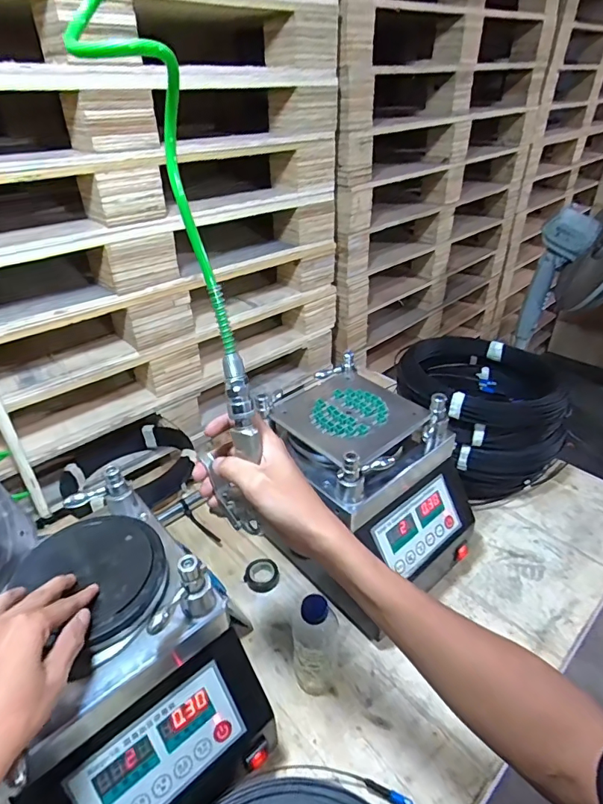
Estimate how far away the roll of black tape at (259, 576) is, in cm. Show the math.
Endpoints: (243, 576), (279, 576)
True size: about 5.8 cm
Apparent size = 279 - 243 = 36 px
Focal length: about 470 px
Depth = focal length * true size / apparent size = 470 * 5.8 / 36 = 75.7 cm
